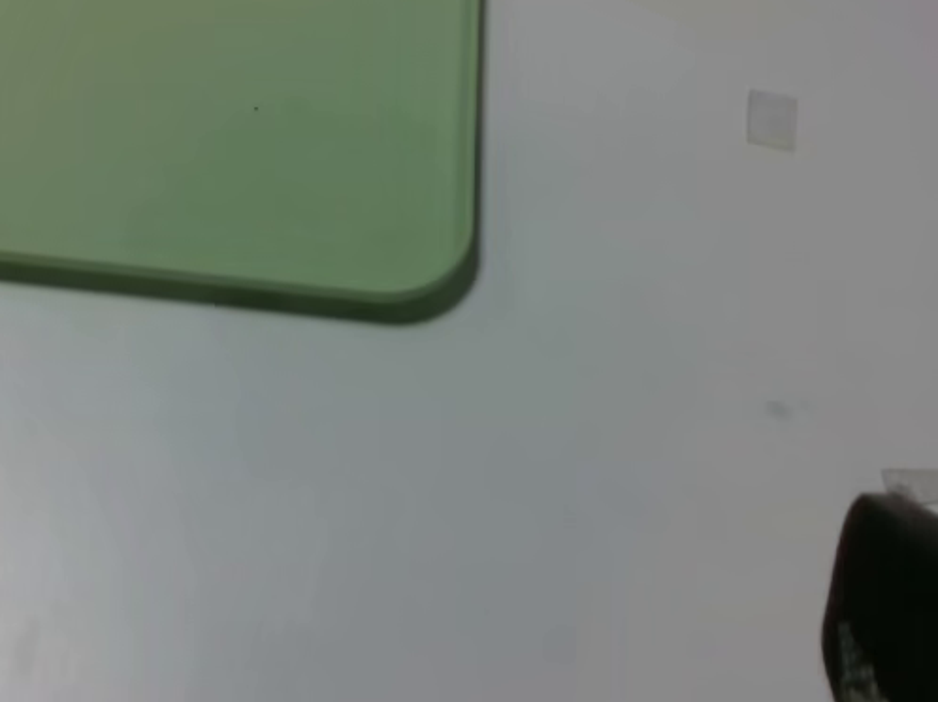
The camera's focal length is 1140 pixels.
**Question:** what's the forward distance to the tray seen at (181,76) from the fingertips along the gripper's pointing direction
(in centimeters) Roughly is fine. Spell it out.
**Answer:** thirty-three centimetres

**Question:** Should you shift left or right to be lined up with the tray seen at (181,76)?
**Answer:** left

